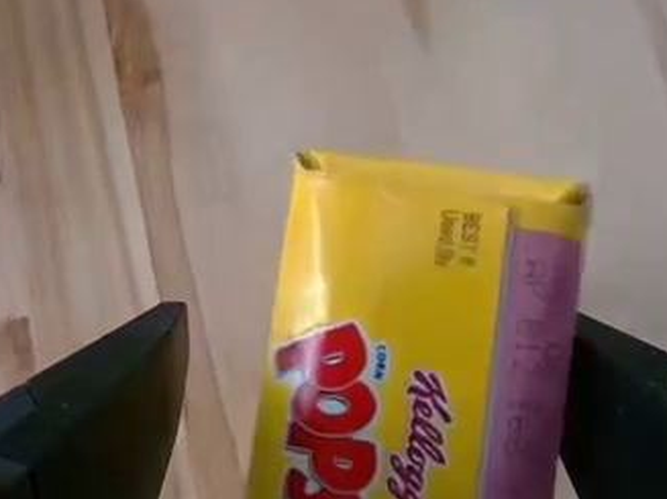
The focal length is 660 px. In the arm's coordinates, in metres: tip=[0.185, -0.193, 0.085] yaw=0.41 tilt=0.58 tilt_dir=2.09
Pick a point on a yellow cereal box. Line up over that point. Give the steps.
Yellow cereal box: pixel (417, 381)
Spot straight below the gripper: (369, 335)
Offset right in the picture: about 0.006 m
Offset up in the picture: about -0.007 m
Picture right, in the arm's axes = (cos(yaw), sin(yaw)) = (cos(0.41), sin(0.41)) = (0.917, 0.399)
Picture up, in the arm's axes = (-sin(yaw), cos(yaw)) = (-0.399, 0.917)
Move = offset right * picture right + offset up * picture up = 0.006 * (0.917, 0.399) + (-0.007) * (-0.399, 0.917) = (0.008, -0.004) m
Target = tip + move = (0.185, -0.193) + (0.008, -0.004) = (0.193, -0.197) m
Length of the move = sqrt(0.008^2 + (-0.004)^2) = 0.009 m
Lined up to begin with (within 0.02 m)? 0.009 < 0.02, so yes
